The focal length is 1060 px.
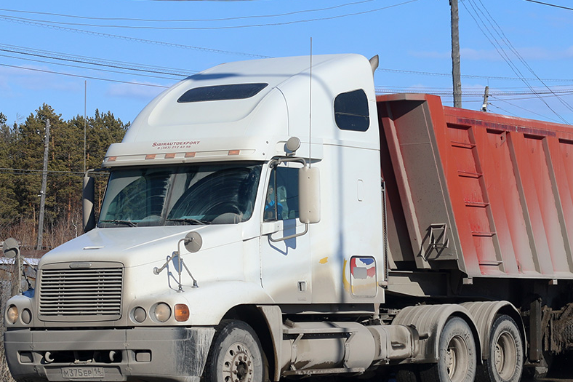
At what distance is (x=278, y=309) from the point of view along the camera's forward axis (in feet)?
36.0

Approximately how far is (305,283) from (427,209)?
2355 millimetres

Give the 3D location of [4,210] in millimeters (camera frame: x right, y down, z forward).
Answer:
(-18794, 1303, 70975)

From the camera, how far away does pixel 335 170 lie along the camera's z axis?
11980mm

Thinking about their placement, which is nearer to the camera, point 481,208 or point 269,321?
point 269,321

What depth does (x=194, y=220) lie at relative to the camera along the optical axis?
10.9 metres

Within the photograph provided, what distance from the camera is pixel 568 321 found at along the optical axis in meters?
15.6

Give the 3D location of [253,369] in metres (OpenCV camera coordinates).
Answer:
(-0.33, 1.78, 10.61)

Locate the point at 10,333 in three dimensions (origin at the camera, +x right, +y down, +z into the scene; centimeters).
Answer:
(-275, 142, 1063)

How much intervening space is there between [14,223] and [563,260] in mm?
60759

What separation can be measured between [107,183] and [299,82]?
242cm

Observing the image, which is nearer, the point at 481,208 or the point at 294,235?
the point at 294,235

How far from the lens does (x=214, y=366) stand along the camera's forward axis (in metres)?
10.1

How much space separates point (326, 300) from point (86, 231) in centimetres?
282

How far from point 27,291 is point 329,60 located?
4.37 metres

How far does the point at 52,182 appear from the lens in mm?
76008

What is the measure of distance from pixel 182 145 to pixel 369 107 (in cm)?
253

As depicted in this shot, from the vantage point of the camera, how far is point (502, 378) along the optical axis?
13869 millimetres

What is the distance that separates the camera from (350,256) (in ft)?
39.7

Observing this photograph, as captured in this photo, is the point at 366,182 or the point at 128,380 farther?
the point at 366,182

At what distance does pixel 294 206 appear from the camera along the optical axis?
11.4m
